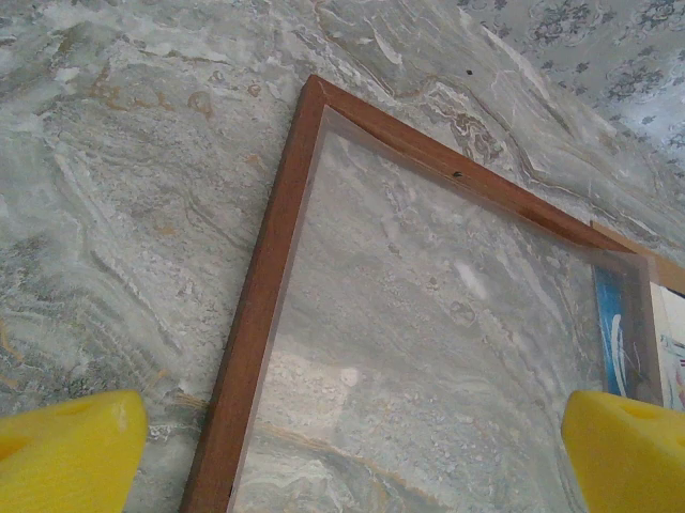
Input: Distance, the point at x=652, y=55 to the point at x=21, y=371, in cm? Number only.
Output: 54
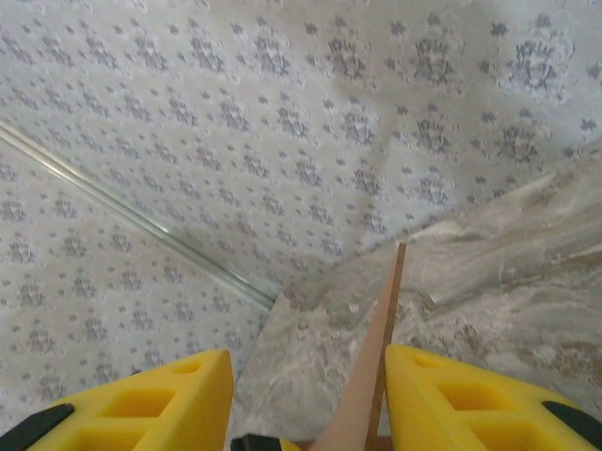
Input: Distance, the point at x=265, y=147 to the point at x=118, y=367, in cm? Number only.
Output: 52
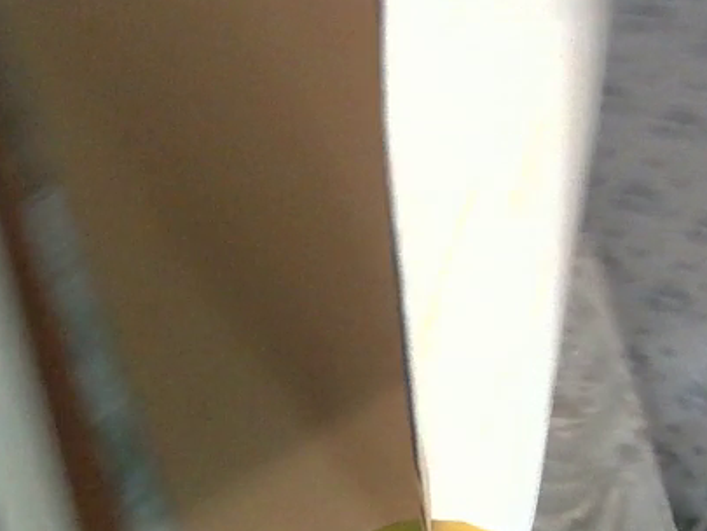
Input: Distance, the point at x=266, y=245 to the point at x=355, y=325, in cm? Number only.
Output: 8
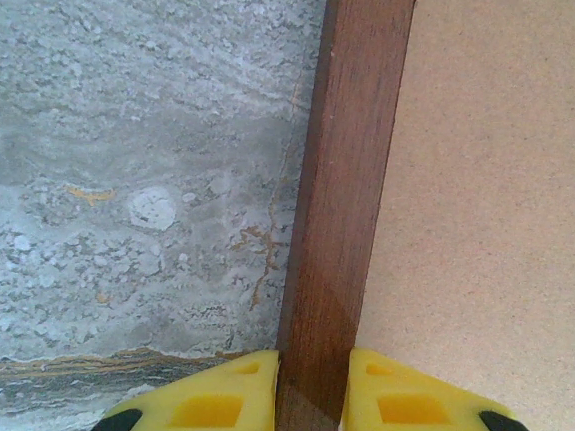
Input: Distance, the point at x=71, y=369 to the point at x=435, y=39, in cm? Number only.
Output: 12
